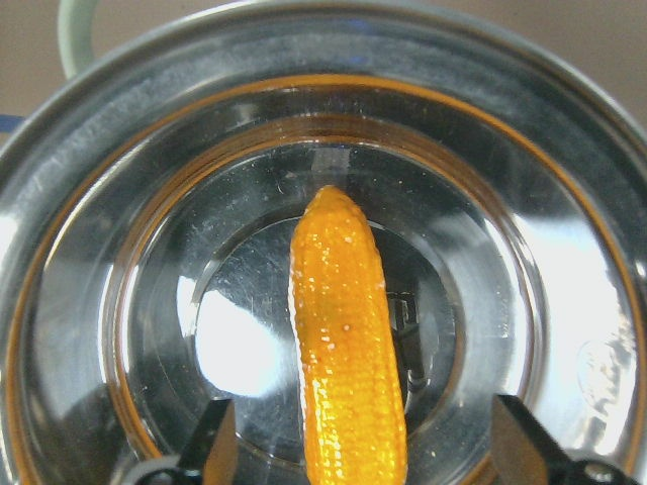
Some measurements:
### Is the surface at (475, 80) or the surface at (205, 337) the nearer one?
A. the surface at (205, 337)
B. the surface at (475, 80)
B

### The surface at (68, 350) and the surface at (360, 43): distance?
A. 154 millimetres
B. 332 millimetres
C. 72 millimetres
A

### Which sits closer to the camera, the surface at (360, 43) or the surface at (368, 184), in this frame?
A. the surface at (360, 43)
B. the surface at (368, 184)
A

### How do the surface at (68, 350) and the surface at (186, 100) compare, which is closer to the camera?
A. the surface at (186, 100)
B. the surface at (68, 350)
A

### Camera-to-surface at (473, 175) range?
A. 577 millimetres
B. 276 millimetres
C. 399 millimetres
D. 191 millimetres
D

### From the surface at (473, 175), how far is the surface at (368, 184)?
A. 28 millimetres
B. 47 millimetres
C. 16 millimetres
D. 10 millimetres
B

